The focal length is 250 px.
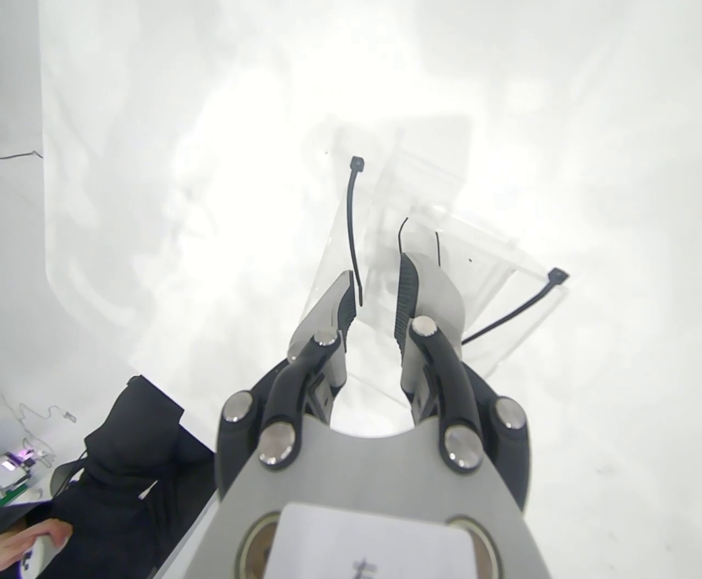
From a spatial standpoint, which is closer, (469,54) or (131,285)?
(469,54)

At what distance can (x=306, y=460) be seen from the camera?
55 mm

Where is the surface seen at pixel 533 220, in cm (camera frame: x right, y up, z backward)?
(8.0, 2.5, -12.1)

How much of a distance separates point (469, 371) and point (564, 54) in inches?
5.11

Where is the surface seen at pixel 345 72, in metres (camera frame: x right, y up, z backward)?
(-0.013, 0.097, -0.120)

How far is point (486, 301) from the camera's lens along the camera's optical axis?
141mm

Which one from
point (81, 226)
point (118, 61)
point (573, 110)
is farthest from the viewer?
point (81, 226)

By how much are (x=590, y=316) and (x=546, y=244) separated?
1.84 inches

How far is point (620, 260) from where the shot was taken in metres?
0.117

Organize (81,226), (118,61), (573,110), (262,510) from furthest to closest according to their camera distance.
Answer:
(81,226) > (118,61) > (573,110) > (262,510)

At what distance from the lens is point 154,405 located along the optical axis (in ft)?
2.287

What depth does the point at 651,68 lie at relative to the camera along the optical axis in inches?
3.66

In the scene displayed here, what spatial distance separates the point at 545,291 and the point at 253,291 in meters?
0.192

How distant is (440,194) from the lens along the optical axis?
128 mm

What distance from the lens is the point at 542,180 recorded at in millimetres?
114

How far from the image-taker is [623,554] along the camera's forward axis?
17.8 cm

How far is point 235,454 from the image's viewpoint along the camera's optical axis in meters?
0.062

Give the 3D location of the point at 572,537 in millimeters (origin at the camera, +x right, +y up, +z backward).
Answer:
(153, -203, -185)

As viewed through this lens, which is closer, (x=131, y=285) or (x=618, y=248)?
(x=618, y=248)

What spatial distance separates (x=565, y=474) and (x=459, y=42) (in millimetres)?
263

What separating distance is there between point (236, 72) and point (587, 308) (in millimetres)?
226

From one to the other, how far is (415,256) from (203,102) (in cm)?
15.4

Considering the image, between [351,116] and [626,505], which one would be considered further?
[626,505]
